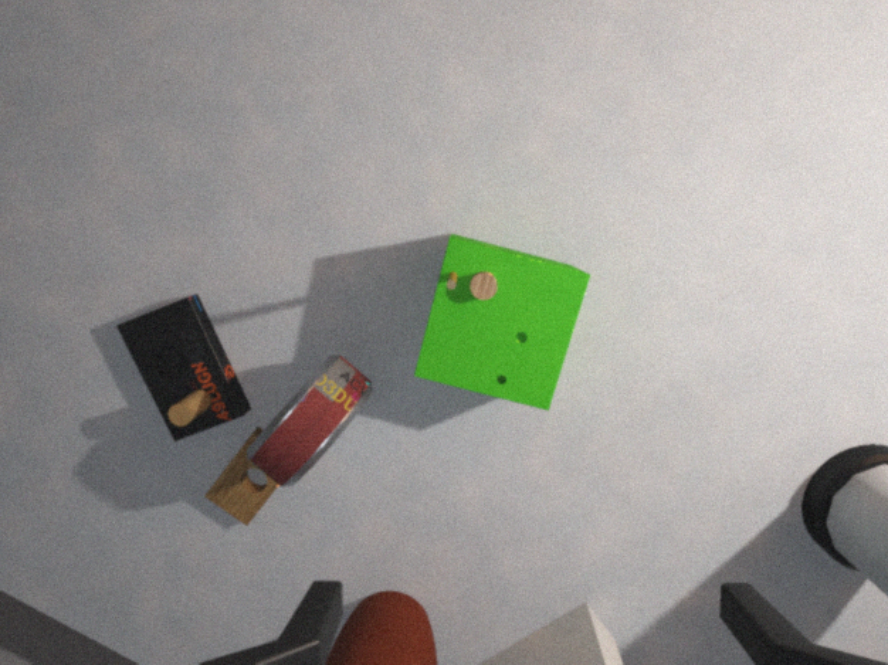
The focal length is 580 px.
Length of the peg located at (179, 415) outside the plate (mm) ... 30 mm
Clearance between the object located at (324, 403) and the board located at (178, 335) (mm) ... 22 mm
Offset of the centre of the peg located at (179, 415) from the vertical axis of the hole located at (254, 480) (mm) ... 68 mm
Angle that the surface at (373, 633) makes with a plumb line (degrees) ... 3°
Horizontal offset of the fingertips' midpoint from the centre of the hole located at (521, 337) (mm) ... 34 mm
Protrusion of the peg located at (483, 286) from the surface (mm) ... 9 mm
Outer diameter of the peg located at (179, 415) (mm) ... 15 mm
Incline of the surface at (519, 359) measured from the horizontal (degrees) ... 0°
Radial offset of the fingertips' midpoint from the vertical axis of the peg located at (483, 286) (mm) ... 62 mm
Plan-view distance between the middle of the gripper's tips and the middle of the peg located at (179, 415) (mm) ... 202 mm
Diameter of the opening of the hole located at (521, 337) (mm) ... 7 mm
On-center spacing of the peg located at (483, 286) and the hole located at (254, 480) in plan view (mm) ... 217 mm
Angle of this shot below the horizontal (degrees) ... 78°
